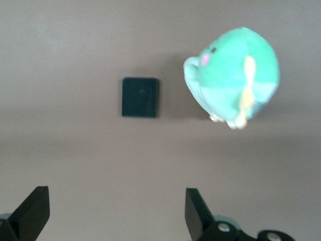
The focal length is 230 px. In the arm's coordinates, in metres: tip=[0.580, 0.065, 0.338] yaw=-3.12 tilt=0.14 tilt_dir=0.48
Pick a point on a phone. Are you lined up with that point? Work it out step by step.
Phone: pixel (140, 96)
Where the gripper would land: (147, 110)
Offset right in the picture ≈ -0.014 m
Offset up in the picture ≈ 0.027 m
Picture right, in the arm's axes = (cos(yaw), sin(yaw)) = (cos(-3.12), sin(-3.12)) = (-1.000, -0.022)
Picture up, in the arm's axes = (-sin(yaw), cos(yaw)) = (0.022, -1.000)
Move = offset right × picture right + offset up × picture up = -0.014 × (-1.000, -0.022) + 0.027 × (0.022, -1.000) = (0.015, -0.027) m
New position = tip + move = (0.580, 0.065) + (0.015, -0.027) = (0.595, 0.038) m
Distance to move = √(0.015² + (-0.027)²) = 0.031 m
Lined up (within 0.02 m)? 0.031 ≥ 0.02, so no
